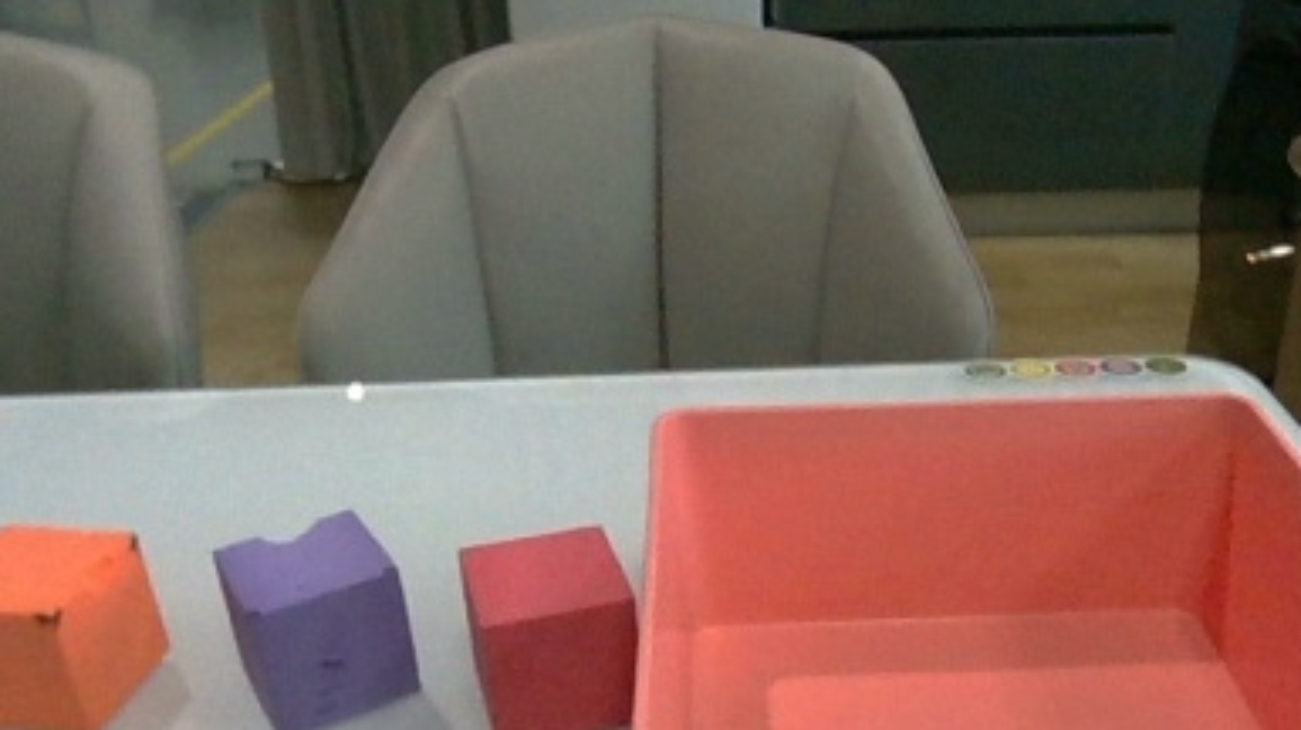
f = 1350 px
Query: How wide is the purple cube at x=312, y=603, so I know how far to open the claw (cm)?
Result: 6.6
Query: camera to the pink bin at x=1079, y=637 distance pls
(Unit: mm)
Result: 585
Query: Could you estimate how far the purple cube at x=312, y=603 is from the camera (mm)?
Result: 516
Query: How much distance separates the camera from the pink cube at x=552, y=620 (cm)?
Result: 50.4
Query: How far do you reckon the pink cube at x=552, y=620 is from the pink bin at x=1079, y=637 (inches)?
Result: 9.2
